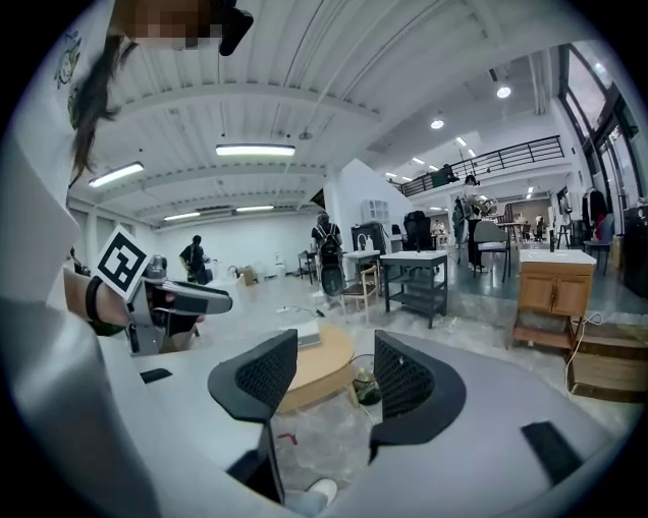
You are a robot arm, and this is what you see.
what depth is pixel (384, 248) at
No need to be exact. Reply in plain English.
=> The photo places pixel (384, 248) at a depth of 10ft.
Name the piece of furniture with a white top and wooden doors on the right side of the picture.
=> a wooden cabinet
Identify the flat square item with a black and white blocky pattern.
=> a fiducial marker tag
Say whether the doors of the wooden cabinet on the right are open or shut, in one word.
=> Shut
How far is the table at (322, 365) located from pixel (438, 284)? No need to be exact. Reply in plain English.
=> The real-world distance between the table at (322, 365) and pixel (438, 284) is approximately 5ft.
